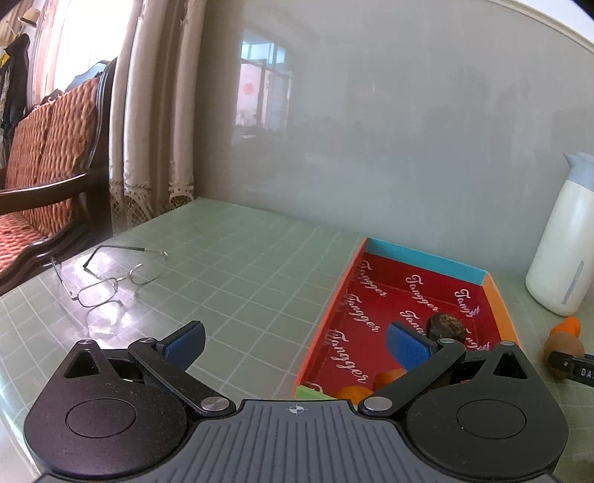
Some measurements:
**Question:** Is the dark fruit at [446, 327] less than 500 millimetres out from the lens? Write 1 for yes and 0 for no.
**Answer:** 1

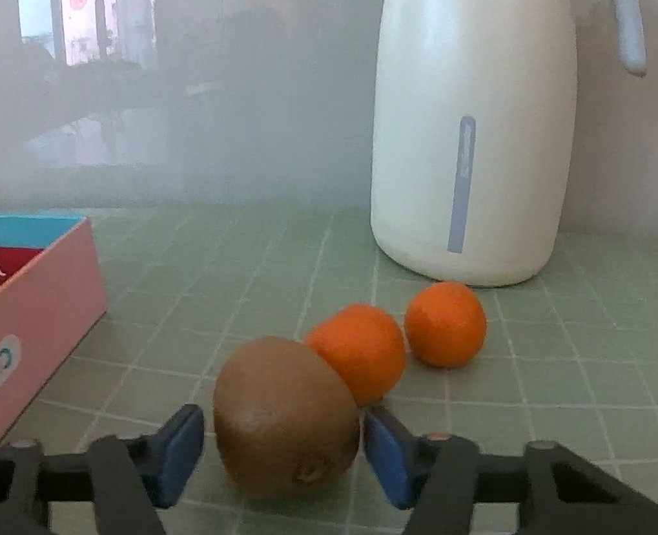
**Question:** Is the brown kiwi at [285, 419] less than 98 millimetres out from the lens? Write 1 for yes and 0 for no.
**Answer:** 0

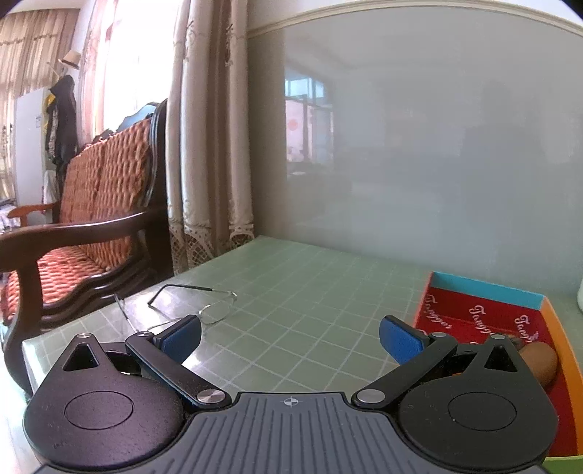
**Question:** Is the spot at pixel [113, 116] less than 500 millimetres out from the lens? Write 1 for yes and 0 for no.
**Answer:** 0

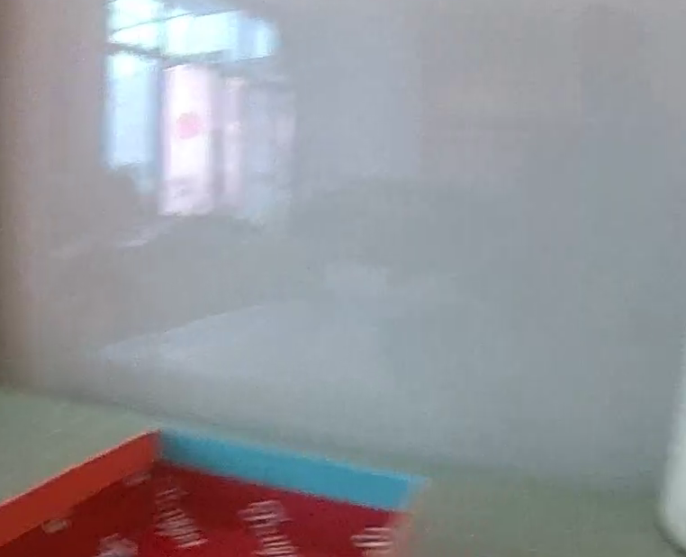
**Question:** Is the red tray at [284, 519] less than 770 millimetres out from the lens? Write 1 for yes and 0 for no.
**Answer:** 1

